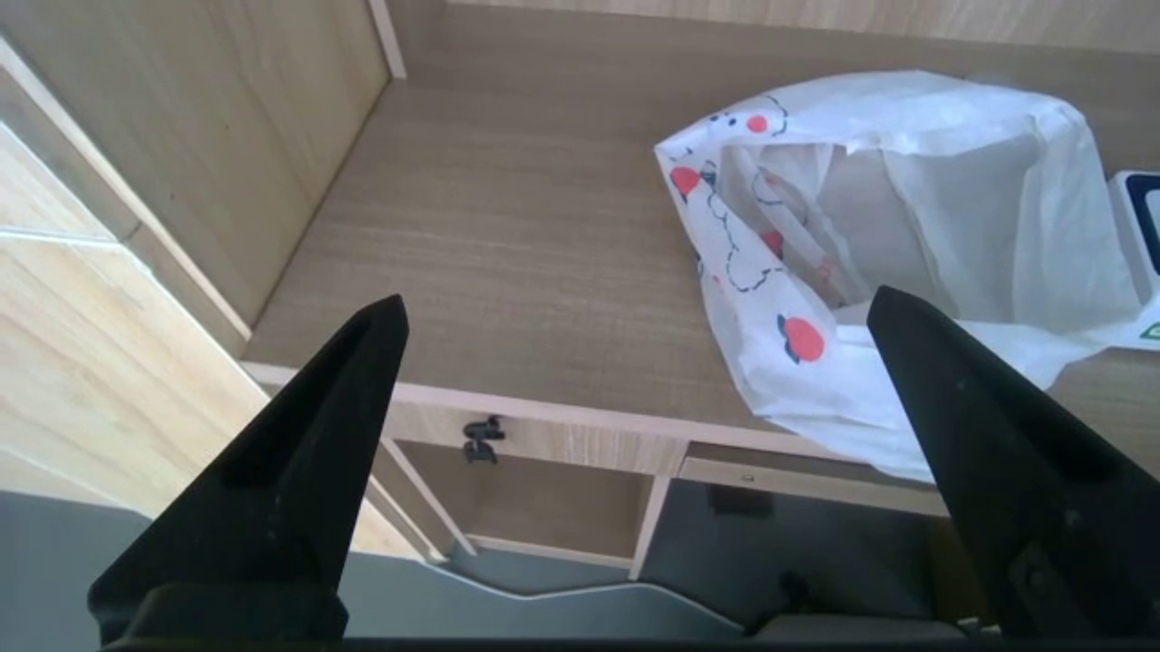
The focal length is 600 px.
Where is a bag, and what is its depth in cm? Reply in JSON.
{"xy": [903, 180], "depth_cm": 49.1}
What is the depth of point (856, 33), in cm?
63.1
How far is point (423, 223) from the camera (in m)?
0.477
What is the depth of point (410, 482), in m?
0.760
